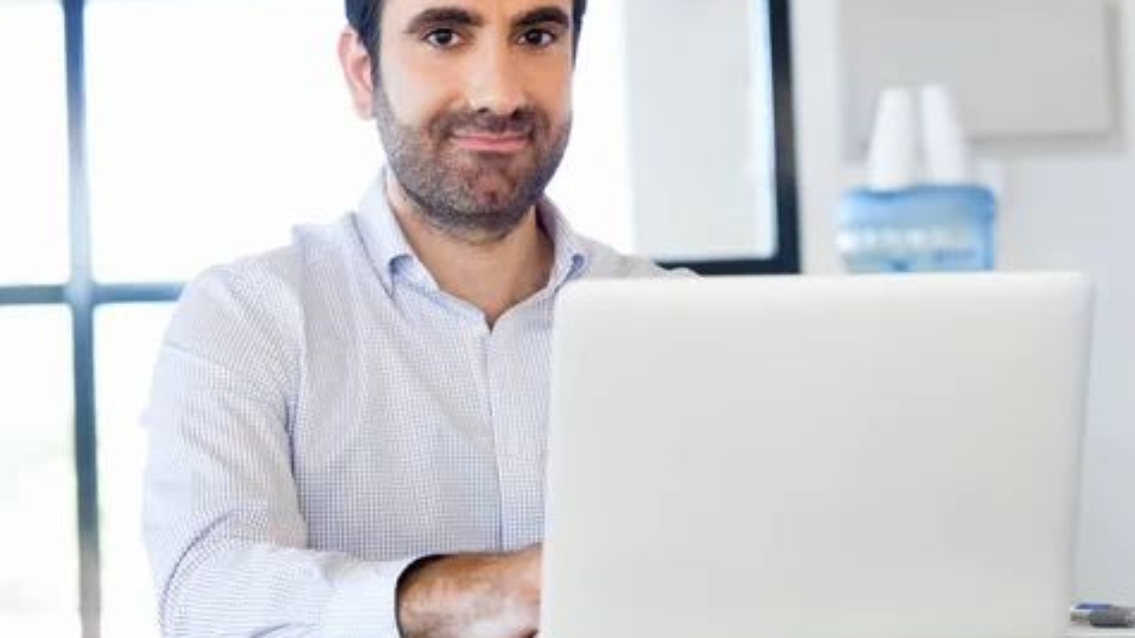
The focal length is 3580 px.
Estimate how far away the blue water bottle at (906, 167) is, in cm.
424.9
